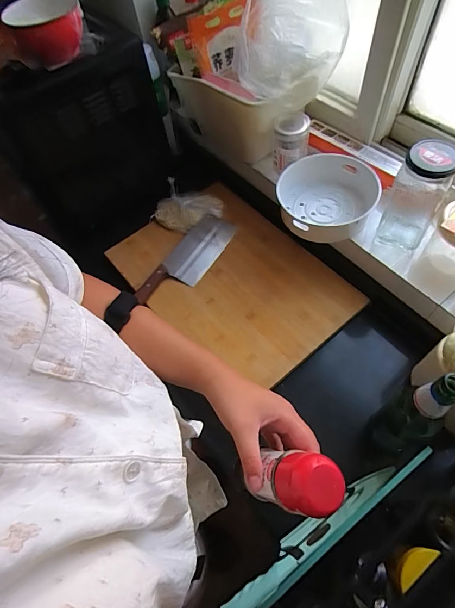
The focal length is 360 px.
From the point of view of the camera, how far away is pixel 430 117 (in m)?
0.701

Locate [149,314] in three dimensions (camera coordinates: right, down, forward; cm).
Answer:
(-9.5, 1.3, 43.2)

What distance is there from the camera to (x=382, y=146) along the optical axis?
74.2cm

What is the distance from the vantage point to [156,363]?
1.308 feet

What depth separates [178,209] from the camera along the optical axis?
858 mm

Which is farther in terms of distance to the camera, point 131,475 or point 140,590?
point 131,475

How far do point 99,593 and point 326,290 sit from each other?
63.4 cm

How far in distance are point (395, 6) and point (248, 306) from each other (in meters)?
0.559

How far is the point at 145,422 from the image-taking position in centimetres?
32.5

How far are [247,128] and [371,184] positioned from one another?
0.273 metres

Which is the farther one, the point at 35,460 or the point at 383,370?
the point at 383,370

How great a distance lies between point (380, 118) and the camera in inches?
28.26

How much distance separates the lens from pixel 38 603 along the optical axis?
0.600 ft

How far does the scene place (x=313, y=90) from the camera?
2.044ft

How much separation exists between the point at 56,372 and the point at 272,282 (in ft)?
1.809

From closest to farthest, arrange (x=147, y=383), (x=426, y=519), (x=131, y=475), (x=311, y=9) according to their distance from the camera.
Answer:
(x=131, y=475)
(x=147, y=383)
(x=426, y=519)
(x=311, y=9)

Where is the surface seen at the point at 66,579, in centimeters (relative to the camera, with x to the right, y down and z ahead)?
(-9.0, 15.4, 20.1)

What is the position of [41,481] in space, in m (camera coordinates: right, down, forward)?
(-0.115, 0.110, 0.222)

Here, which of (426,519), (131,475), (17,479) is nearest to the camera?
(17,479)

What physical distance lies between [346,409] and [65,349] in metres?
0.530

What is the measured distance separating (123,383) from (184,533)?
0.137 meters

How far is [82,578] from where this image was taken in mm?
205
